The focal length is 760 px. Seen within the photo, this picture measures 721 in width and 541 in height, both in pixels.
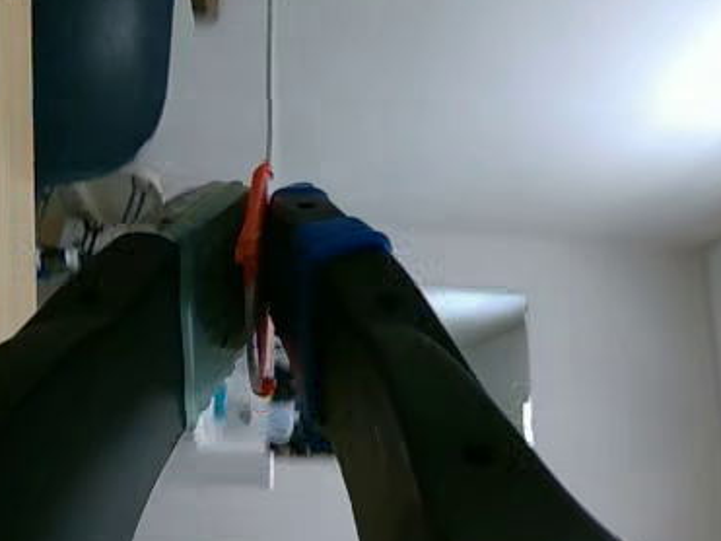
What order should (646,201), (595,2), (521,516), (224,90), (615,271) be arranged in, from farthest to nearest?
1. (615,271)
2. (646,201)
3. (224,90)
4. (595,2)
5. (521,516)

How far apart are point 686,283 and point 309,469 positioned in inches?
57.45

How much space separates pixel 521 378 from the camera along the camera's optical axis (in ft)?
8.66

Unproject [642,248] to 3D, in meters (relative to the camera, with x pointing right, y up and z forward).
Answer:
(0.999, 0.084, 2.739)

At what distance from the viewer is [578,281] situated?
2.69 meters

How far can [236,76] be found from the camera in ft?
5.58

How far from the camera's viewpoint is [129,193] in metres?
2.15

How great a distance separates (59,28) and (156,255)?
19.29 inches

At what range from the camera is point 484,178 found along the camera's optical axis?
7.275 ft

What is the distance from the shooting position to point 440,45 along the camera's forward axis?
1.57m

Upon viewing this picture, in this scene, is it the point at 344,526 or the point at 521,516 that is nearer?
the point at 521,516

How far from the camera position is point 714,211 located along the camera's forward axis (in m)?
2.42

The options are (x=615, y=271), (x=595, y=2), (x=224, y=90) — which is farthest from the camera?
(x=615, y=271)

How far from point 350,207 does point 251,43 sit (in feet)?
3.17

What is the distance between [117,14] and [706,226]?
241.4 cm

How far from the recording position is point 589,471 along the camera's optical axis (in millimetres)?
2570

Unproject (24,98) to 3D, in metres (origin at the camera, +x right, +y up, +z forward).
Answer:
(-0.220, 0.112, 0.479)

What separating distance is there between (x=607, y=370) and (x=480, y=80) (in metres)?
1.33

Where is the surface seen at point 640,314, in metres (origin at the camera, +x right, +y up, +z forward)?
(0.966, -0.146, 2.690)

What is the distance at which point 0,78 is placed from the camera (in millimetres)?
436

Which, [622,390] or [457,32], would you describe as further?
[622,390]

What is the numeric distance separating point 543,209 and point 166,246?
2.43 meters
